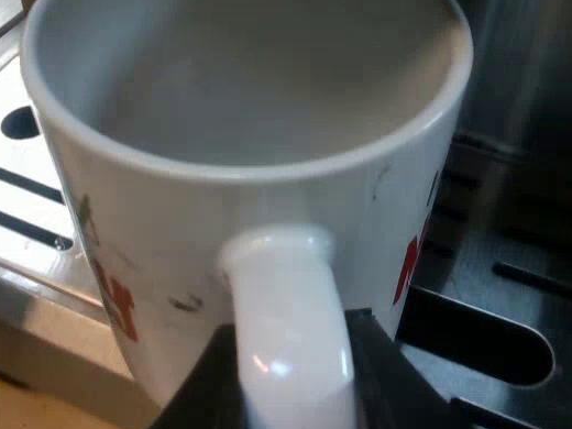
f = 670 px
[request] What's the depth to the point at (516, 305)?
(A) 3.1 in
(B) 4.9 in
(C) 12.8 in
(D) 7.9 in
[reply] D
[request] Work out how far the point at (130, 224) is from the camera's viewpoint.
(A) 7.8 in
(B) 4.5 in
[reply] B
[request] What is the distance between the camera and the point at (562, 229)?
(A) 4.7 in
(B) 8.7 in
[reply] B
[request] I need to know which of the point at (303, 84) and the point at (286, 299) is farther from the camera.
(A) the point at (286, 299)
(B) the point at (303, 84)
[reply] B
